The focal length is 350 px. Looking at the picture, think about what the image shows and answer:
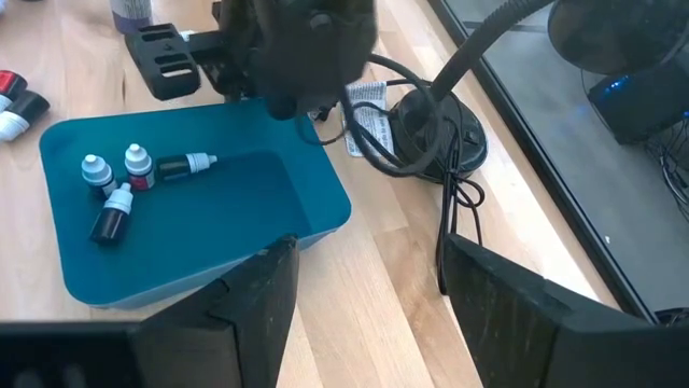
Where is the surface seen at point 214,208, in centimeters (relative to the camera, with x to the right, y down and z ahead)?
(-11.2, 1.2, 30.3)

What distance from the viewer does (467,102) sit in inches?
20.02

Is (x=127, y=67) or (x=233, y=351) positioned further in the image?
(x=127, y=67)

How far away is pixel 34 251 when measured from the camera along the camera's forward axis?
244 millimetres

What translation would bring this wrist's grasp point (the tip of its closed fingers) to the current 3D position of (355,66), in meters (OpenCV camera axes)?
(-0.004, -0.096, 0.102)

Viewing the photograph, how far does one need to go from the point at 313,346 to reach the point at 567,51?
0.39m

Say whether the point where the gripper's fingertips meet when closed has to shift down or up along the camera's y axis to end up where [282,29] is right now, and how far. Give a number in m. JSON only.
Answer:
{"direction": "up", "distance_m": 0.100}

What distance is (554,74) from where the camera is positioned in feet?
8.50

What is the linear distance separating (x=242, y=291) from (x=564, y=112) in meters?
2.85

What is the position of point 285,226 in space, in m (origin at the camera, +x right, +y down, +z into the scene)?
(-0.053, 0.030, 0.318)

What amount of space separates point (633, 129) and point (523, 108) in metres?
0.80

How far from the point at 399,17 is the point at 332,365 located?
506mm

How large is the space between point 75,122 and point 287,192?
0.17 metres

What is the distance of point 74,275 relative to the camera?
19.9 centimetres

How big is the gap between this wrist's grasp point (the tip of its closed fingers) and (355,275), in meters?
0.22

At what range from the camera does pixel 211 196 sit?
1.006 ft

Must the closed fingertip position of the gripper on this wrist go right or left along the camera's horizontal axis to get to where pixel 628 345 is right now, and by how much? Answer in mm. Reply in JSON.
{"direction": "right", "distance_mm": 28}

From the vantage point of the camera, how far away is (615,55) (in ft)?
1.12

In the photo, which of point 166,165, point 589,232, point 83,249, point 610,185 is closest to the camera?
point 83,249

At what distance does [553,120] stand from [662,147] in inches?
35.86

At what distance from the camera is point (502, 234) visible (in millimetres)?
412

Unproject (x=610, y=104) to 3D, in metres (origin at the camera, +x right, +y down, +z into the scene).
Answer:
(1.870, -0.632, 2.422)

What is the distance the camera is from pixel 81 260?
0.22 m

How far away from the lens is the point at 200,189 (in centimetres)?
30.6

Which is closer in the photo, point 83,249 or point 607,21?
point 83,249

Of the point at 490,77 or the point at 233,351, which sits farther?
the point at 490,77

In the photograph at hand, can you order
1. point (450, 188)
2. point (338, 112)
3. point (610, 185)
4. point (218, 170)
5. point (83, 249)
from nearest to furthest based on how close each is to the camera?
point (83, 249)
point (218, 170)
point (450, 188)
point (338, 112)
point (610, 185)
